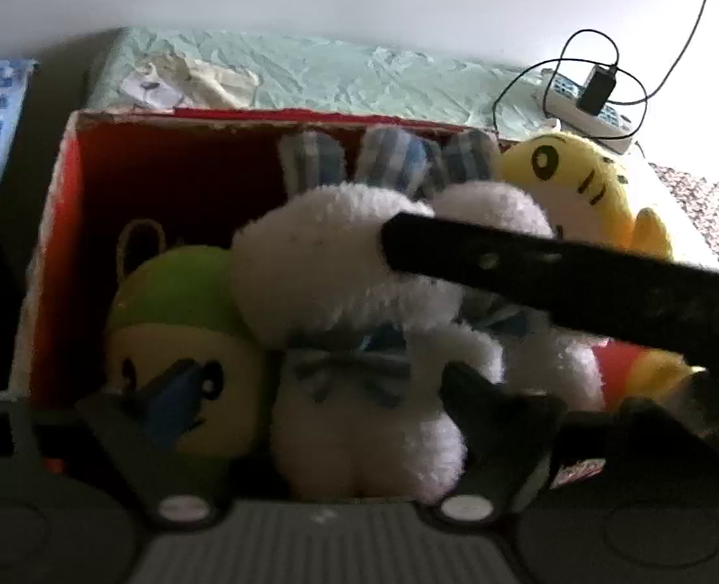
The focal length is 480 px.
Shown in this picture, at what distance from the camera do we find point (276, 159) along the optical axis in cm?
23.0

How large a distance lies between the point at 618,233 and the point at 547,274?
13.6 cm

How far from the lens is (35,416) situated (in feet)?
0.260

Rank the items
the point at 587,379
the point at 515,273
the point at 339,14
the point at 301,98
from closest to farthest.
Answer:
1. the point at 515,273
2. the point at 587,379
3. the point at 301,98
4. the point at 339,14

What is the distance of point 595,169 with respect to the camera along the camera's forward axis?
0.211 metres

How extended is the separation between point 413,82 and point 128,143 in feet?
1.494

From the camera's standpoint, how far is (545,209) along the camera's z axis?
0.223 metres

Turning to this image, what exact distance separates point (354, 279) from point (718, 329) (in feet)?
0.310

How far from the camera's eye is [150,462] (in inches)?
2.77

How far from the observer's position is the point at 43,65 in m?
0.489

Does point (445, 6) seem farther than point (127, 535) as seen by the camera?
Yes

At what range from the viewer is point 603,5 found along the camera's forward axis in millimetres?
617

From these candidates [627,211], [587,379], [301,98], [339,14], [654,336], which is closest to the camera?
[654,336]

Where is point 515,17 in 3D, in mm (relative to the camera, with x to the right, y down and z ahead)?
(247, -410, 618)

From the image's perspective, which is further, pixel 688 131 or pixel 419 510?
pixel 688 131

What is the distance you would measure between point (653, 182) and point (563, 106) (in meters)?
0.183

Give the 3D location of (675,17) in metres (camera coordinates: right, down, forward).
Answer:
(0.614, -0.496, 0.652)

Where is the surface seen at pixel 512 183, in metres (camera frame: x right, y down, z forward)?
(0.080, -0.055, 0.236)

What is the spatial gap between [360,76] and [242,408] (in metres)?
0.492

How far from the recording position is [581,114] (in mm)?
612

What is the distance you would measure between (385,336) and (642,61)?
91.2 cm

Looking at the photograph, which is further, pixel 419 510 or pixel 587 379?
pixel 587 379

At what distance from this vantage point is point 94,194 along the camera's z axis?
21.3 cm
